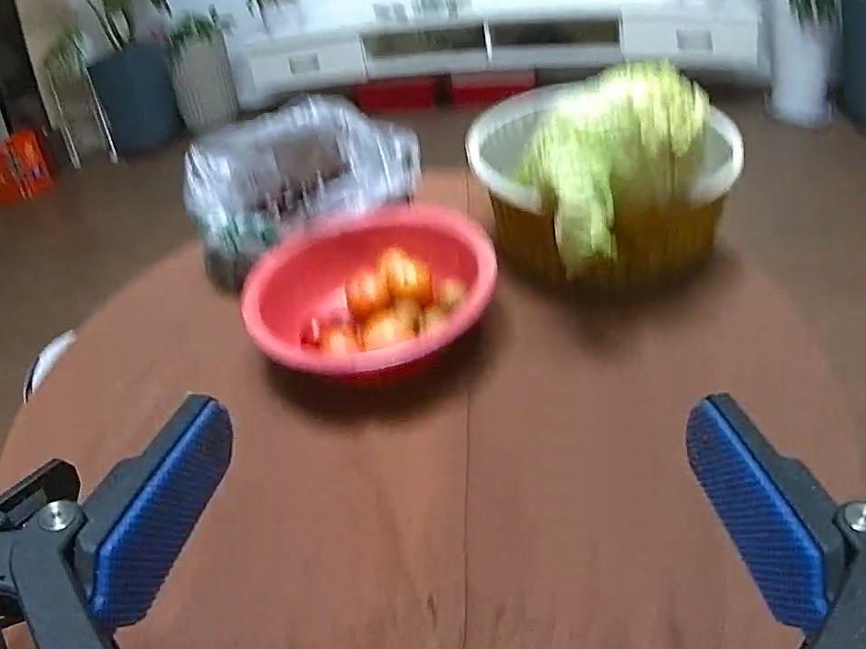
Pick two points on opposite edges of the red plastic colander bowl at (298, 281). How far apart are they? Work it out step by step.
Physical size: about 18.5 cm
Edge pixels: (245, 325), (496, 267)
Apparent size = sqrt((496 - 245)^2 + (325 - 267)^2) = 258 px
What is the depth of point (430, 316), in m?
0.409
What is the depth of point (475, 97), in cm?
222.7
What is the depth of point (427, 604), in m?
0.242
